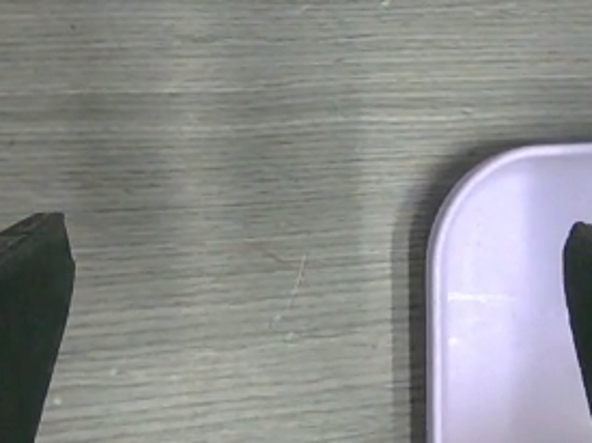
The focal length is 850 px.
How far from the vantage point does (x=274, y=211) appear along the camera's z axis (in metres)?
0.244

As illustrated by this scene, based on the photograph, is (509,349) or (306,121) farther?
(509,349)

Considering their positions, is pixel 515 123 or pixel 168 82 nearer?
pixel 168 82

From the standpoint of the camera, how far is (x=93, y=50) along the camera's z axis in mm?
227

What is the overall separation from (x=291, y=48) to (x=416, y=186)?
0.183 feet

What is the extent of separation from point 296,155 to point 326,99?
18mm

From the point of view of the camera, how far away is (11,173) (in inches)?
8.90

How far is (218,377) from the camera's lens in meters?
0.246

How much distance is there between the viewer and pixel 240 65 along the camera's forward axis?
23.6 cm

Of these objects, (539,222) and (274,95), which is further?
(539,222)

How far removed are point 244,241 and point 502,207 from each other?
0.261ft

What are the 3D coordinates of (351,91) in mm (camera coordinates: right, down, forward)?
(17, -38, 244)

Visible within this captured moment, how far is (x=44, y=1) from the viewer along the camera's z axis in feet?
0.728

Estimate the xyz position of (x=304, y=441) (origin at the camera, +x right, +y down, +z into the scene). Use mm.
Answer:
(3, 64, 255)

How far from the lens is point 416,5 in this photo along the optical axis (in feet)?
0.805

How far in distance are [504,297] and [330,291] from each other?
0.181 ft

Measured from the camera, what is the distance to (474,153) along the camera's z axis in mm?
256

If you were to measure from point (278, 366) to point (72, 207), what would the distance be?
0.074 meters

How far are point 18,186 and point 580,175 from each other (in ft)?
0.547

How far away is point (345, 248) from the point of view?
0.821ft

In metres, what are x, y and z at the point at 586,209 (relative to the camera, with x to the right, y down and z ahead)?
(0.092, -0.004, 0.264)
